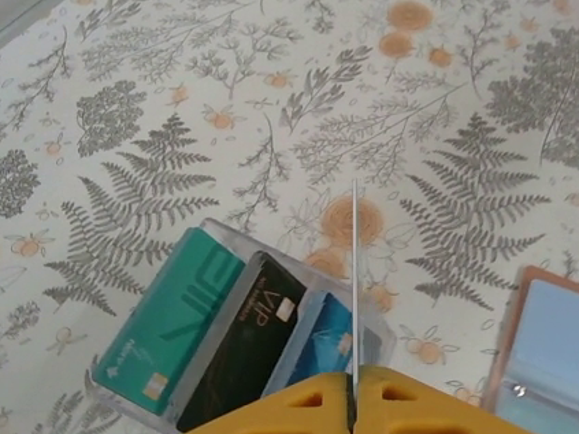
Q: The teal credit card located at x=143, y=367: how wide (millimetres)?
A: 36 millimetres
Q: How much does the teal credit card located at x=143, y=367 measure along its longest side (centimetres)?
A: 8.5 centimetres
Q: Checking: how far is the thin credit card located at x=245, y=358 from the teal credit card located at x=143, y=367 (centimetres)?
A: 4.8 centimetres
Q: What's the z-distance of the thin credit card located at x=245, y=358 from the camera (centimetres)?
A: 26.4 centimetres
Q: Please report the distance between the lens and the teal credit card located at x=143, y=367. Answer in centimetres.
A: 24.9 centimetres
